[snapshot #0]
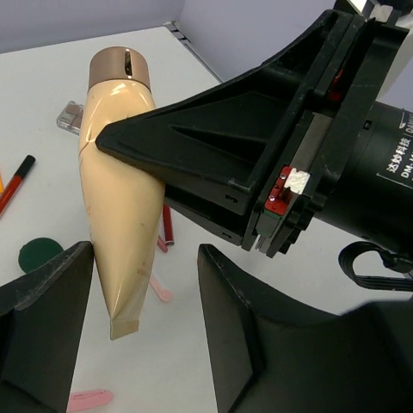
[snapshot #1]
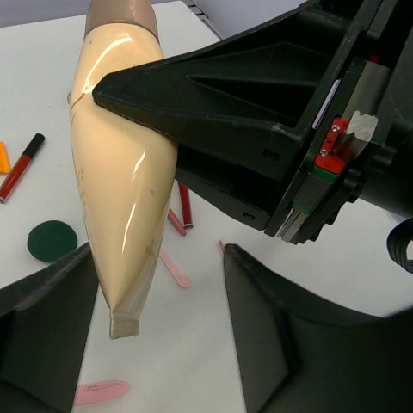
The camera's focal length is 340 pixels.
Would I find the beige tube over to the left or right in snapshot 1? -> Left
